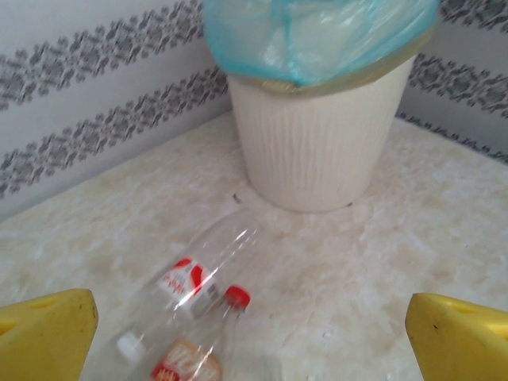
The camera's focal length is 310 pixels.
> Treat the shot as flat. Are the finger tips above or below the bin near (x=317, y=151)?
Below
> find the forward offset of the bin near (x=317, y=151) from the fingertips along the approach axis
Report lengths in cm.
30.3cm
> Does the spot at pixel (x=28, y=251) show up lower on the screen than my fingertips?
No
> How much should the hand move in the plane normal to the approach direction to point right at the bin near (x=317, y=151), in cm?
Right by 8.3cm and down by 5.2cm
